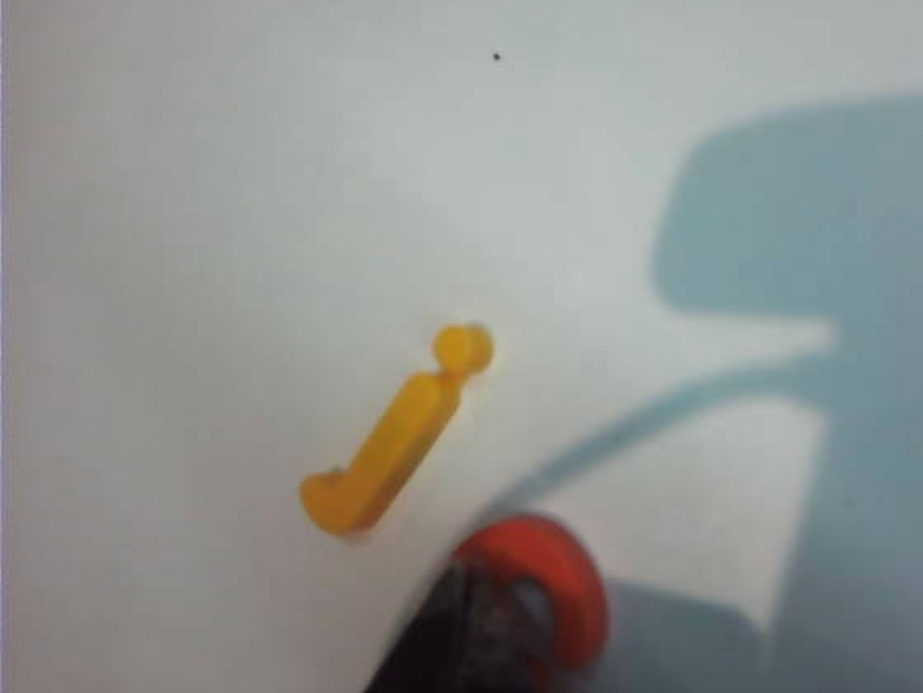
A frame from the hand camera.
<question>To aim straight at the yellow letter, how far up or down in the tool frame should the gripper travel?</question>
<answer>Up: 0.5 cm</answer>
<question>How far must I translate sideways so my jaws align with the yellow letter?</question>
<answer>Left: 1.3 cm</answer>
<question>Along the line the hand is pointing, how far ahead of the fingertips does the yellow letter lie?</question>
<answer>Approx. 2.2 cm</answer>
